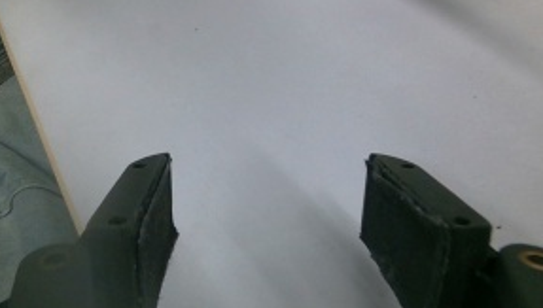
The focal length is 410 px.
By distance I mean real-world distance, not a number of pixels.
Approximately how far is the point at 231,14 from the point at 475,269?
0.469 ft

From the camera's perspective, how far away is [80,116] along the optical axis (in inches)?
6.47

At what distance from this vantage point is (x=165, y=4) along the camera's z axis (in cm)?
18.8

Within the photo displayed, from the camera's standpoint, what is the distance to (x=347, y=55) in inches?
6.24

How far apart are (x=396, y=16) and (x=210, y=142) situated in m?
0.087

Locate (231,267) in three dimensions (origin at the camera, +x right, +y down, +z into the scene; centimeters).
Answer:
(-1.3, 3.5, 12.7)

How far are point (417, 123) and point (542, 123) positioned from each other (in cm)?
3.6

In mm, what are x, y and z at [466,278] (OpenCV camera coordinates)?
(33, 21, 72)

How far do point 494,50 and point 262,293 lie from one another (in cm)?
11.5

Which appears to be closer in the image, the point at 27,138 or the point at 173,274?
the point at 173,274

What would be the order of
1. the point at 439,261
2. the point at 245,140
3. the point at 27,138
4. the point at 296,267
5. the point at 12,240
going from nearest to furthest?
the point at 439,261, the point at 296,267, the point at 245,140, the point at 12,240, the point at 27,138

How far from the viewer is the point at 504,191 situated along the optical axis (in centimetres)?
12.7

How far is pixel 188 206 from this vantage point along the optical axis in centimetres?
13.8

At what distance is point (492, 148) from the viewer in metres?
0.134

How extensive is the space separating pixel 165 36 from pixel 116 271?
134 mm

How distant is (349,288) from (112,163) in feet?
0.311

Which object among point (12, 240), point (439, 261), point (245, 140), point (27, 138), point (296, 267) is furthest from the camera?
point (27, 138)

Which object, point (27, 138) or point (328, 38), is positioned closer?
point (328, 38)

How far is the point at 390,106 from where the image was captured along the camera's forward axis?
0.145 meters

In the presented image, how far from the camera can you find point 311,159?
14.0cm

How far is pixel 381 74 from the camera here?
15.2 cm

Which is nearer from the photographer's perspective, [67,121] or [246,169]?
[246,169]

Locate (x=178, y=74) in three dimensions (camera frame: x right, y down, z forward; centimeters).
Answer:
(-3.8, -3.3, 16.7)
